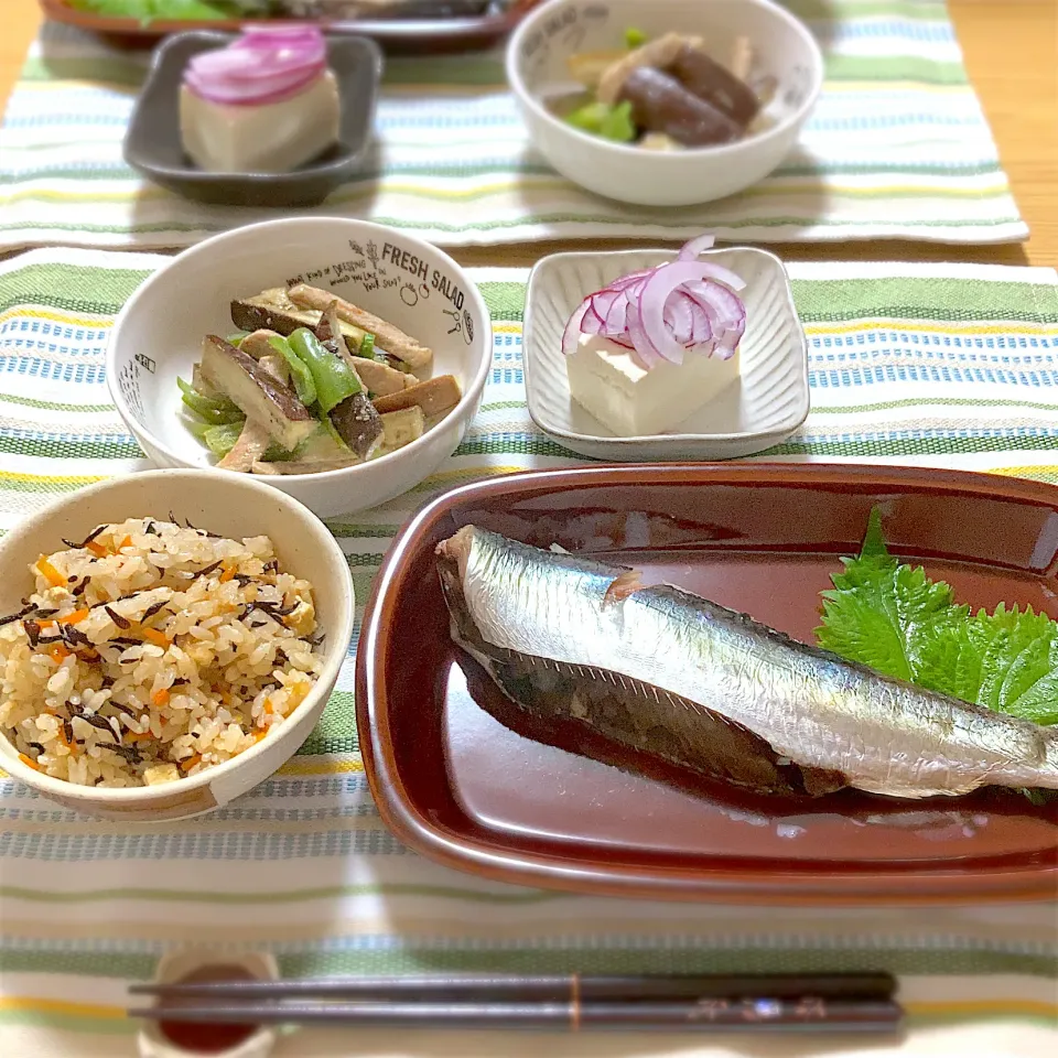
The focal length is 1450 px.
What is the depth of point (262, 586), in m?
0.450
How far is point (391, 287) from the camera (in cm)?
56.2
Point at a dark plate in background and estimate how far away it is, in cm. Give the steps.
Position in the image: (250, 187)
Opposite edges: (125, 139), (374, 121)
Apparent size = √((374 - 125)² + (139 - 121)²) = 250 px
Real size ≈ 11.1 cm
Depth = focal length · real size / apparent size = 1450 · 11.1 / 250 = 64.4 cm
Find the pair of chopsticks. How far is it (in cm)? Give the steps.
Position in the image: (542, 1001)
Opposite edges: (129, 1012), (900, 1012)
Apparent size = 900 - 129 = 771 px
Real size ≈ 21.7 cm
Depth = focal length · real size / apparent size = 1450 · 21.7 / 771 = 40.8 cm
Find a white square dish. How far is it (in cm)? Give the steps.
Position in the image: (716, 419)
Opposite edges: (522, 344), (807, 377)
Apparent size = √((807 - 522)² + (377 - 344)²) = 287 px
Real size ≈ 10.8 cm
Depth = focal length · real size / apparent size = 1450 · 10.8 / 287 = 54.6 cm
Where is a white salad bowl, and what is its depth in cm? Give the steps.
Position in the image: (319, 263)
Opposite edges: (110, 343), (490, 333)
Apparent size = √((490 - 110)² + (343 - 333)²) = 380 px
Real size ≈ 14.4 cm
Depth = focal length · real size / apparent size = 1450 · 14.4 / 380 = 54.9 cm
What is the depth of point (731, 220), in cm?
63.5
